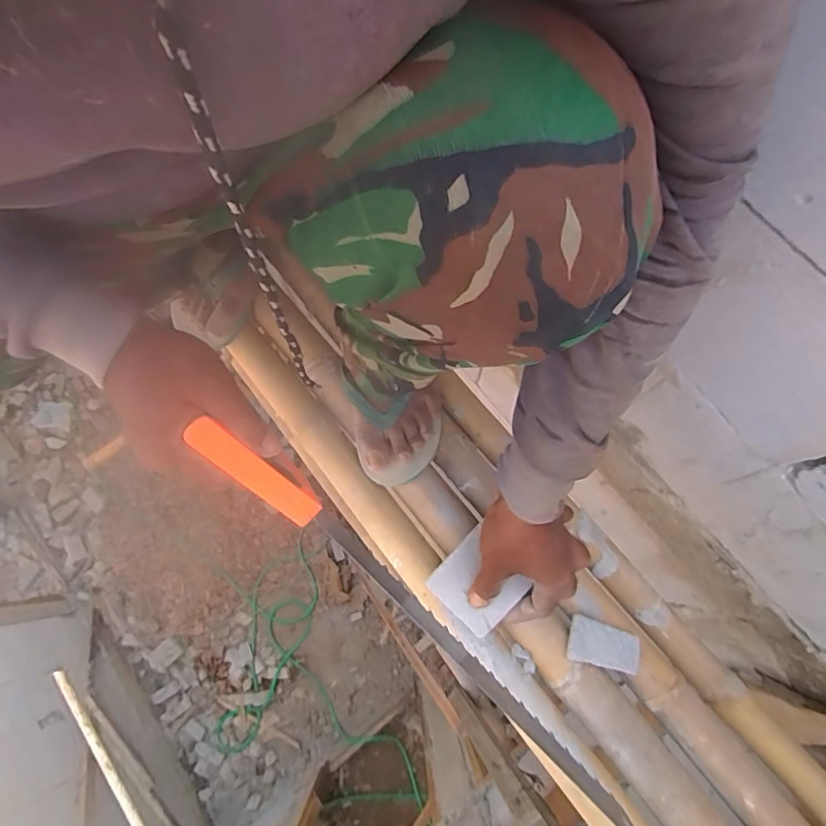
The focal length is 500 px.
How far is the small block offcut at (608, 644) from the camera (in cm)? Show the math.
Edge pixels: (568, 636), (640, 654)
True span: about 8.3 cm
Apparent span = sqrt((640 - 568)^2 + (654 - 636)^2) = 74 px
Depth = focal length * true span / apparent span = 500 * 8.3 / 74 = 56.1 cm
